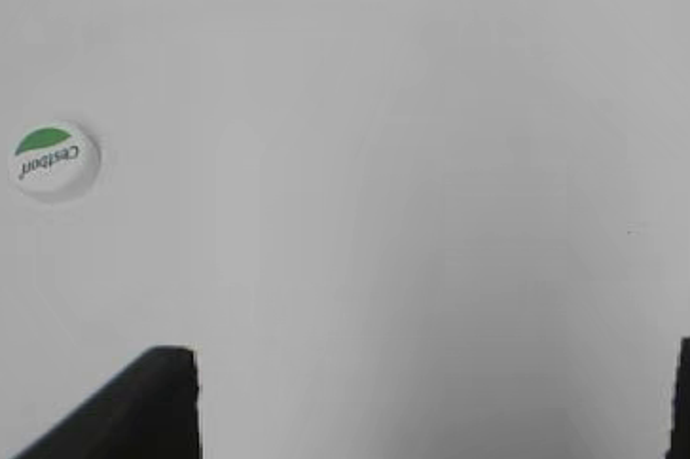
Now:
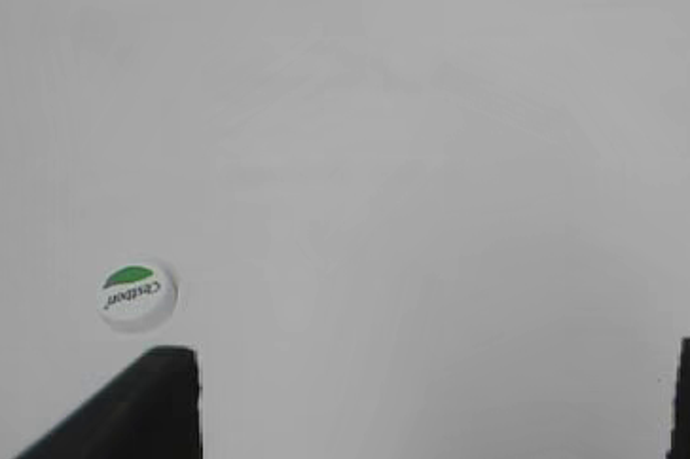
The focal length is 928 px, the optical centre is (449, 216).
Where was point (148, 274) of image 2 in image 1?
[65, 136]
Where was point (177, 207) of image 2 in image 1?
[90, 56]
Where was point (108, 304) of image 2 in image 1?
[23, 173]
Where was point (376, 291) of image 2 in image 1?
[322, 148]
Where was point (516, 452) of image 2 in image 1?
[479, 320]
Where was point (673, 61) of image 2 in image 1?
out of view
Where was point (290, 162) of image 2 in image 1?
out of view
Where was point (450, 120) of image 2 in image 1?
out of view
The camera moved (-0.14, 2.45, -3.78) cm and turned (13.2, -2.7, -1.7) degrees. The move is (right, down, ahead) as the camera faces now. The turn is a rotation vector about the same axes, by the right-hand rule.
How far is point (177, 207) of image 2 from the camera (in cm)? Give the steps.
Same point in image 1: (90, 56)
Lens distortion: small
Corrected for the turn = (90, 56) rotated by (-13.2, 2.7, 1.7) degrees = (146, 263)
Shift in y = 263 - 207 = 56 px
Pixels from centre = 263 - 216 = 47 px
Depth = (focal length * move down - pixels from centre * move ahead) / shift = (928 * 2.45 - 47 * (-3.78)) / 56 = (2273.6 - (-177.66)) / 56 = 2451.26 / 56 = 43.8 cm
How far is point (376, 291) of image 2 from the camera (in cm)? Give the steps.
Same point in image 1: (322, 148)
Lens distortion: small
Corrected for the turn = (322, 148) rotated by (-13.2, 2.7, 1.7) degrees = (364, 360)
Shift in y = 360 - 291 = 69 px
Pixels from centre = 360 - 216 = 144 px
Depth = (focal length * move down - pixels from centre * move ahead) / shift = (928 * 2.45 - 144 * (-3.78)) / 69 = (2273.6 - (-544.32)) / 69 = 2817.92 / 69 = 40.8 cm
